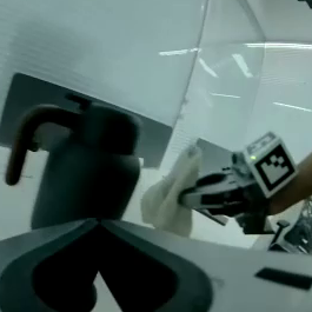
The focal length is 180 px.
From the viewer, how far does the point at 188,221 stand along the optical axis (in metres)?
0.352

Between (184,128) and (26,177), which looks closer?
(26,177)

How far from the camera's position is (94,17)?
0.514m

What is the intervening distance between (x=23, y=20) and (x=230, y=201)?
0.711 meters

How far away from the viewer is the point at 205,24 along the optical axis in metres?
0.978

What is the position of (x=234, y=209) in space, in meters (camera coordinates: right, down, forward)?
(0.124, 0.082, 0.282)

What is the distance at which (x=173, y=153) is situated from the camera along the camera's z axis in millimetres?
1116

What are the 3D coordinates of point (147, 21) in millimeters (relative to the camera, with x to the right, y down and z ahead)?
(-1, -600, 685)

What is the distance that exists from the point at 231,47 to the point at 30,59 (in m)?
1.424

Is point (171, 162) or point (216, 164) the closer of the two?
point (171, 162)

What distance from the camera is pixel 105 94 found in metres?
0.663

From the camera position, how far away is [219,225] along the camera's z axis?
58.8 cm

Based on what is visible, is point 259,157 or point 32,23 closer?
point 259,157

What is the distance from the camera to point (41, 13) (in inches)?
15.04

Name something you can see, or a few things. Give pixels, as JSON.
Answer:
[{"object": "kettle", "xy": [85, 172]}]

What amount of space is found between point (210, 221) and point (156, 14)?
88.4cm

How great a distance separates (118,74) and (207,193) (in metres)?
0.594

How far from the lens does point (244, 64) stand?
1.518 meters
